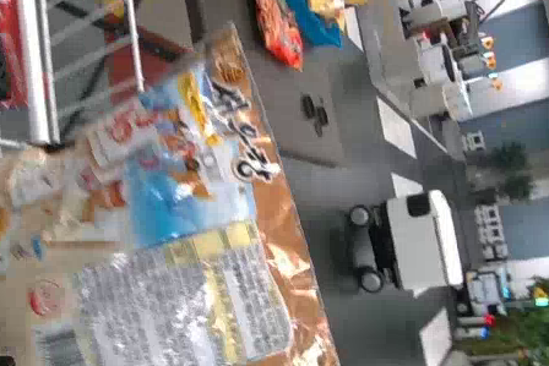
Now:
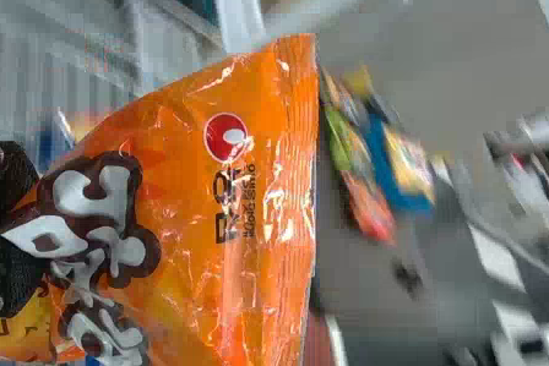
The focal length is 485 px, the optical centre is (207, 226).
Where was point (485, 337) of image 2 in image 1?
[380, 199]
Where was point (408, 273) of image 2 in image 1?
[316, 111]
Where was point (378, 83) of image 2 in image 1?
out of view
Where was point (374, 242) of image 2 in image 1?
[281, 67]
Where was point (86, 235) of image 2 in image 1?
moved
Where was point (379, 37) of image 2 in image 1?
out of view
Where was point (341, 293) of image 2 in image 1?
hidden
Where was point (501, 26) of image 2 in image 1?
out of view
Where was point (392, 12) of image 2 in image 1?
out of view
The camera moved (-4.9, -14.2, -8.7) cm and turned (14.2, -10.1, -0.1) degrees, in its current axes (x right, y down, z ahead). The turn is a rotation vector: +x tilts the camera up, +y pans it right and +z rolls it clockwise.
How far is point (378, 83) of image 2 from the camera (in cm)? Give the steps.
Same point in image 1: out of view, so can't triangulate
Depth by eye ≈ 171.2 cm
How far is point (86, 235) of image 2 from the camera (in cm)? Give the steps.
Same point in image 1: it moved, so can't triangulate
Depth by eye ≈ 14.5 cm
